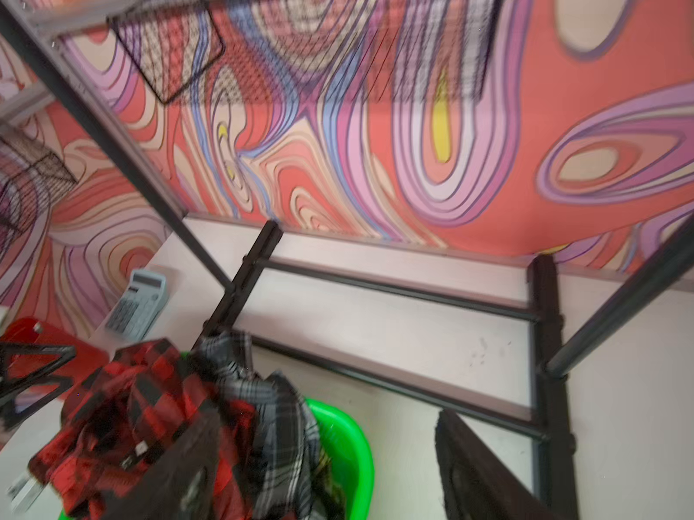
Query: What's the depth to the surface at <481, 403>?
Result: approximately 43.7 cm
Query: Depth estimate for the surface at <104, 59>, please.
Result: approximately 55.9 cm
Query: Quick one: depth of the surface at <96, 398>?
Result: approximately 32.4 cm
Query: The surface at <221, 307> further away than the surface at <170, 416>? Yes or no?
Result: yes
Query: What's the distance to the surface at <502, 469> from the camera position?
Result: approximately 6.9 cm
